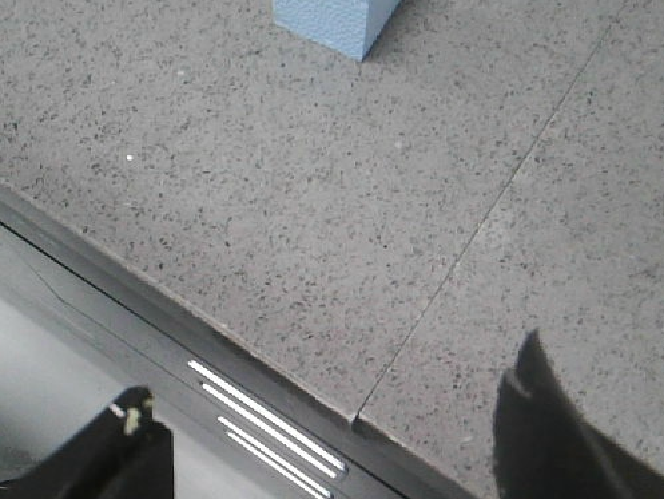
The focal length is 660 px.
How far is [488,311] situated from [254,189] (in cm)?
13.6

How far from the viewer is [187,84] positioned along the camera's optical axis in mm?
378

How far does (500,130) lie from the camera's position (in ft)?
1.231

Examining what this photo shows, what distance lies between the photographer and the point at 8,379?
3.772 ft

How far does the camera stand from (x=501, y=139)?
14.67 inches

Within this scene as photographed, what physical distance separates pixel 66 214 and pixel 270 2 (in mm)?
182

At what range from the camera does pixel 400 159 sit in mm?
363

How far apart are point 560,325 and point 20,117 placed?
1.005 feet

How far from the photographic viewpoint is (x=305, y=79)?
0.384 metres

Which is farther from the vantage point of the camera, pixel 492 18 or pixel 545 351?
pixel 492 18

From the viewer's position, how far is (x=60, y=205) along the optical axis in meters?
0.340

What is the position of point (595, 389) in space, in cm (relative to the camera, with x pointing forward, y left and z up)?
(31.4, -12.3, -6.6)

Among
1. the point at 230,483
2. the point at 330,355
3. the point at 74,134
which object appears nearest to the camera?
the point at 330,355

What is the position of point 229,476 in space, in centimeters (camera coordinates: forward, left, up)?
(110.3, 17.3, -38.0)

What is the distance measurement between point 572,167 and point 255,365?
0.203 metres

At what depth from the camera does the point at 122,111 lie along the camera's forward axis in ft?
1.204

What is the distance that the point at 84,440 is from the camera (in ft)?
0.300

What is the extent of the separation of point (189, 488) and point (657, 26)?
3.187ft

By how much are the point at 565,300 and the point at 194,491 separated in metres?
0.918

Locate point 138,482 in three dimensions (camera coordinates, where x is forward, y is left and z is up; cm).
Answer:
(9.8, 2.9, -3.5)

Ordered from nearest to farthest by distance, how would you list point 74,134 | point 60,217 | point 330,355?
1. point 330,355
2. point 60,217
3. point 74,134

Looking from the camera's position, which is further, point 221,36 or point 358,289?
point 221,36

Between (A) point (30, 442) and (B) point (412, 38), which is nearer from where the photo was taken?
(B) point (412, 38)
